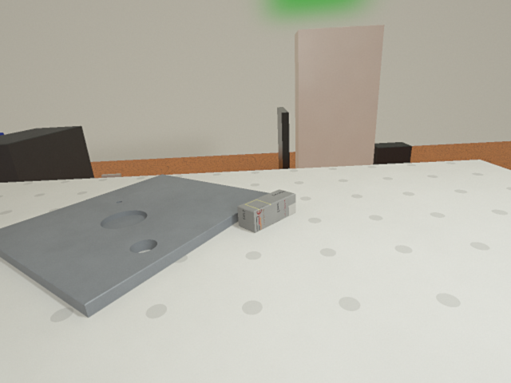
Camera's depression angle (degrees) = 20
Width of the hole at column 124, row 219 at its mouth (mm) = 38
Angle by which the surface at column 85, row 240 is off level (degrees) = 0
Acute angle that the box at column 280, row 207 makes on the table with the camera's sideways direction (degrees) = 45
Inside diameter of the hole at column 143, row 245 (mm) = 19
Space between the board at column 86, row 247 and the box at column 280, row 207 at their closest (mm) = 7
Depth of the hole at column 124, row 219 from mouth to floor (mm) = 5
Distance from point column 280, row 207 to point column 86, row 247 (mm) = 153
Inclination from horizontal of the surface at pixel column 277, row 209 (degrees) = 90
